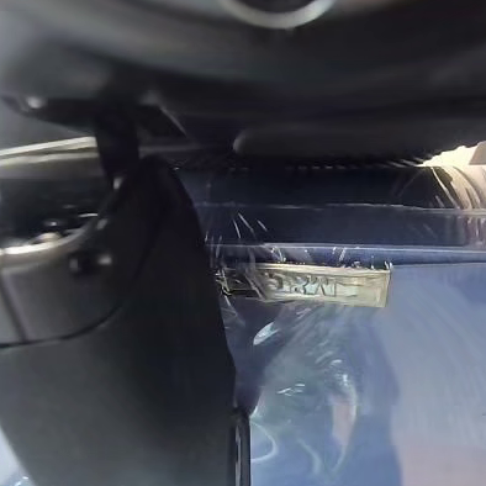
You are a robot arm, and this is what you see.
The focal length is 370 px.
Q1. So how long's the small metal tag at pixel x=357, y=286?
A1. 3.6 cm

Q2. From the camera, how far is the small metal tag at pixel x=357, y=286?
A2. 8.3 cm

